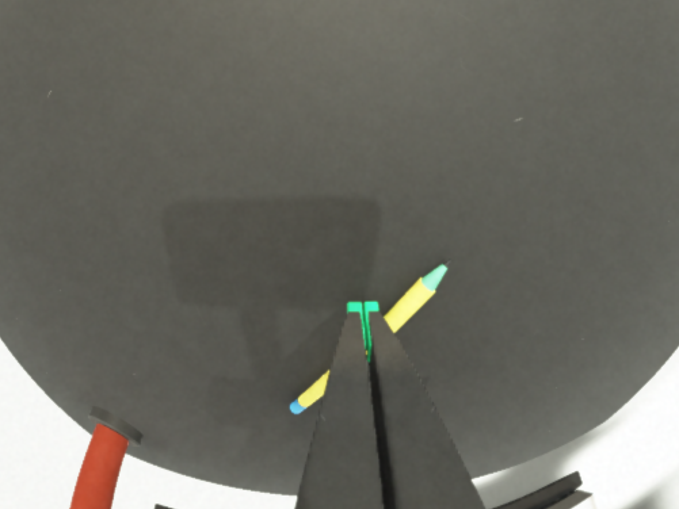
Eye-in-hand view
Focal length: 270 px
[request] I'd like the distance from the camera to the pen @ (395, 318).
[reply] I'd estimate 11.3cm.
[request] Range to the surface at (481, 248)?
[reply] Its depth is about 10.5cm.
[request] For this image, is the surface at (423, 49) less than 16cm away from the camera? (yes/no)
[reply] Yes
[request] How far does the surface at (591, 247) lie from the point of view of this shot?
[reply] It's 10.7cm away.
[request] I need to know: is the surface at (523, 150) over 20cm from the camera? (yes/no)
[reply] No
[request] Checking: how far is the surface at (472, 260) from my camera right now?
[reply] Looks like 10.8cm.
